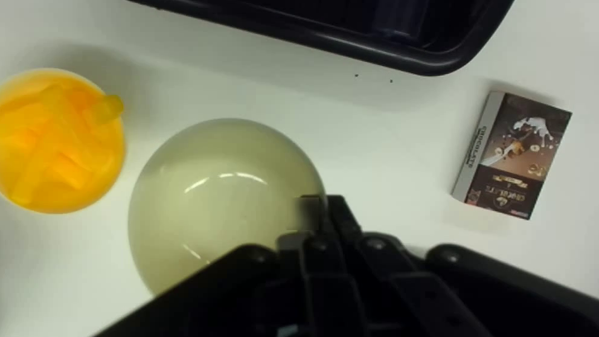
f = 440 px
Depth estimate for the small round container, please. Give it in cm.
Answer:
About 24.8 centimeters
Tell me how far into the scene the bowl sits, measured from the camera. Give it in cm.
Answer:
About 21.2 centimeters
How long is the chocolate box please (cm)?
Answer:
About 7.6 centimeters
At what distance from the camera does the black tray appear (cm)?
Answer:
About 24.6 centimeters
